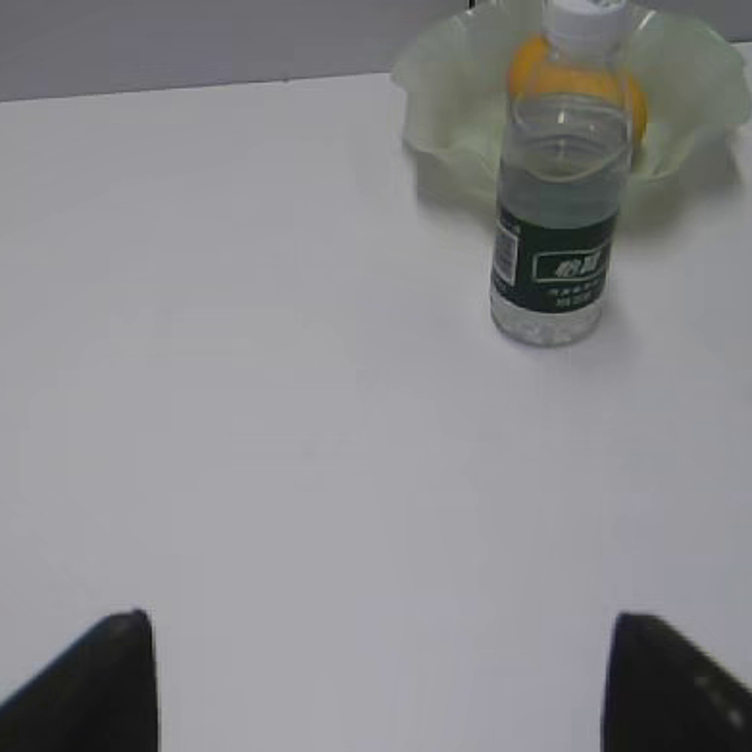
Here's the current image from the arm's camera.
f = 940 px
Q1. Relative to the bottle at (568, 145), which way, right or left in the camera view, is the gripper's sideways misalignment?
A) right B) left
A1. B

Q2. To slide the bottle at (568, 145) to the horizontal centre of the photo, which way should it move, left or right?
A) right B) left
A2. B

